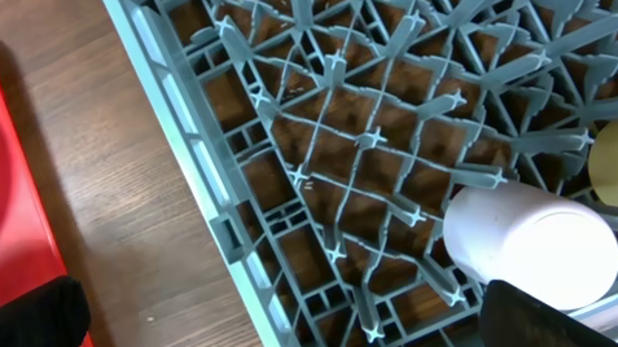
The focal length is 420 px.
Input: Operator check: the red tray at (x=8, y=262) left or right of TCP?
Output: left
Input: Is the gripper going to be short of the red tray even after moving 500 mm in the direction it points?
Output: no
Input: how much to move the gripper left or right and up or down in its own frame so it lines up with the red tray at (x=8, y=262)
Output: left by 245 mm; down by 180 mm
